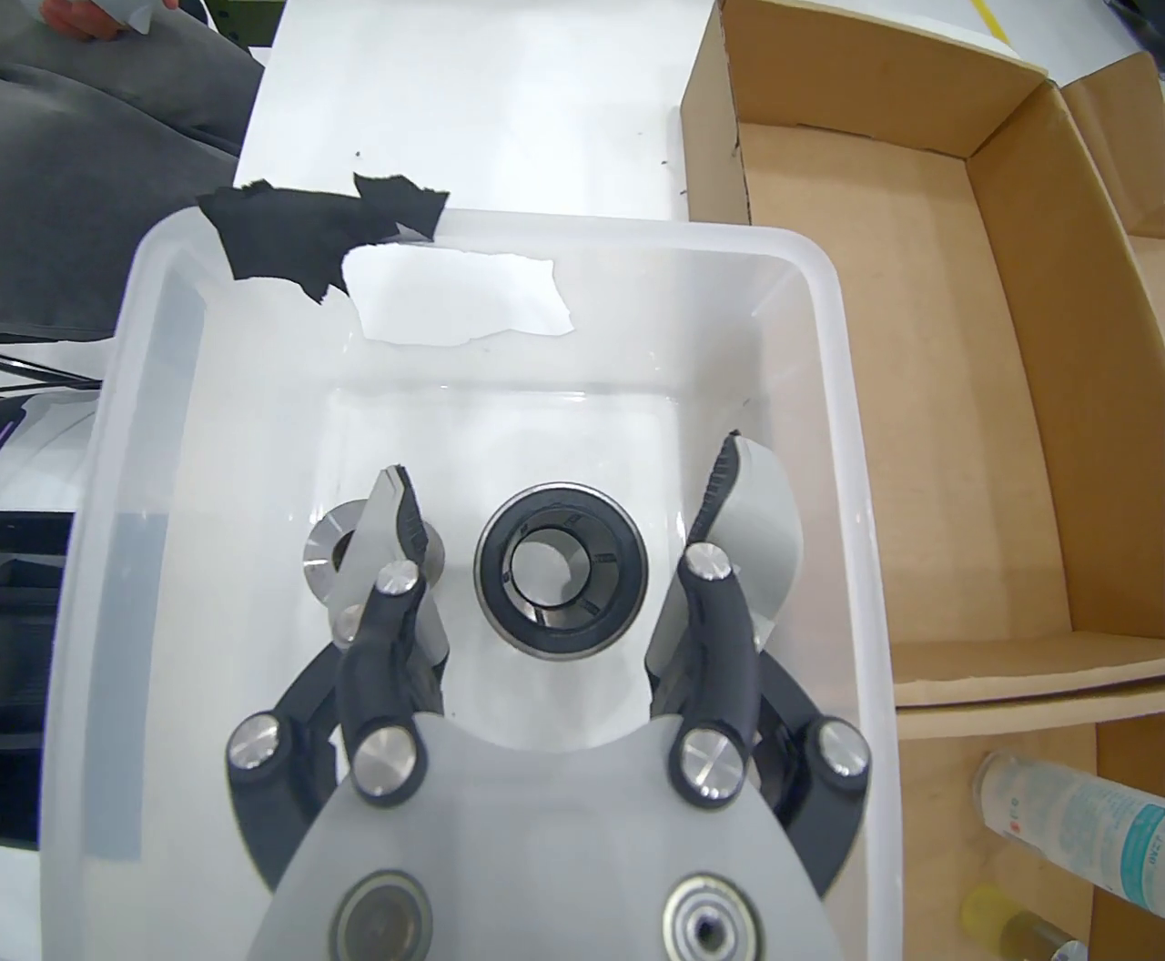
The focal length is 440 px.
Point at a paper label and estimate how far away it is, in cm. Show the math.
Pixel: (455, 295)
Edges: (349, 295), (560, 295)
Apparent span = 560 − 349 = 211 px
Physical span ≈ 7.1 cm
Distance from the camera = focal length × physical span ÷ apparent span = 440 × 7.1 ÷ 211 = 14.8 cm
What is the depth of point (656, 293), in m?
0.145
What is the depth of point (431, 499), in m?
0.199
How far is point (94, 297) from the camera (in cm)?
32.9
